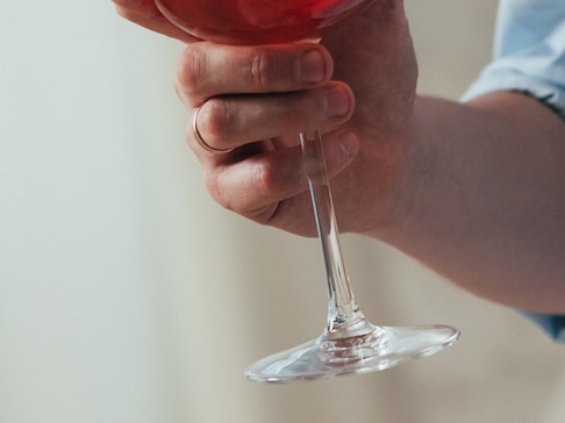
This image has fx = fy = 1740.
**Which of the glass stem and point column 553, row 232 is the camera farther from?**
point column 553, row 232

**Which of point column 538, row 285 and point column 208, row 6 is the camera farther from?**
point column 538, row 285

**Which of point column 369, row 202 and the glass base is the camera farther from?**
point column 369, row 202

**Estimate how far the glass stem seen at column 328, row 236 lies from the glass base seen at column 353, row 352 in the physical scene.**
~4.4 cm

